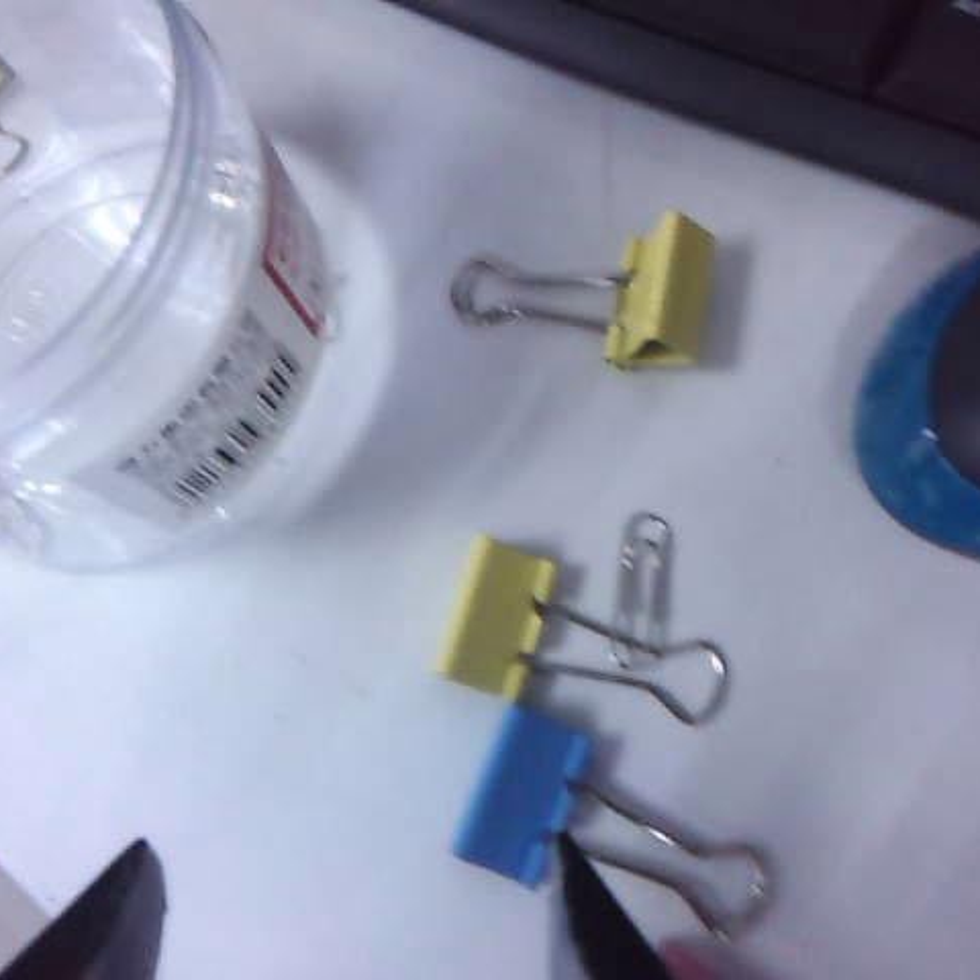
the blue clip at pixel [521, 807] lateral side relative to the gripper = Right.
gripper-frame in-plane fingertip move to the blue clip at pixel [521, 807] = Right 0.8 in; down 1.7 in.
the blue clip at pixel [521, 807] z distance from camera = 6.0 in.
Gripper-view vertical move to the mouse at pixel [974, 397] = Up.
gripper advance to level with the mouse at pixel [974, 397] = 2.4 in.
